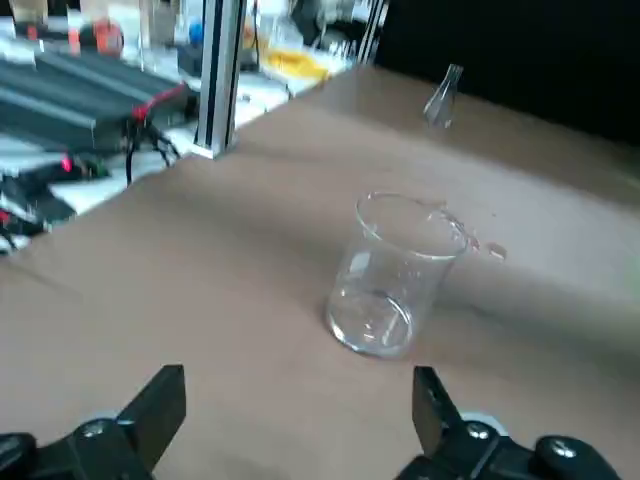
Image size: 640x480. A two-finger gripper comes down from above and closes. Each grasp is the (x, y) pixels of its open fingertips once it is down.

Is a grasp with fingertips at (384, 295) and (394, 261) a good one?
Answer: Yes

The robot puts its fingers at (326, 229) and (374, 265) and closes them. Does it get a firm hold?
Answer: No

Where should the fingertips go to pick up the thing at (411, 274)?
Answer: [[339, 245], [438, 296]]

